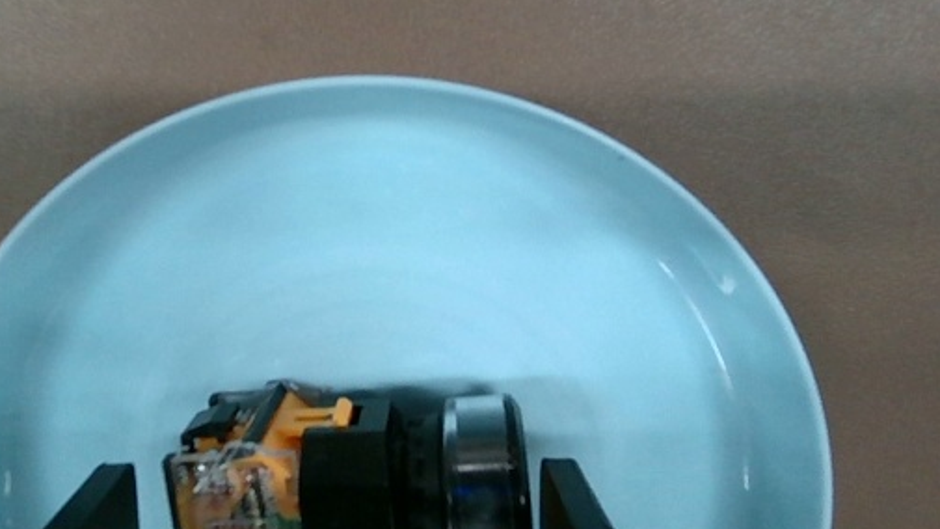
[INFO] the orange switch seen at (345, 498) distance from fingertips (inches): 1.3
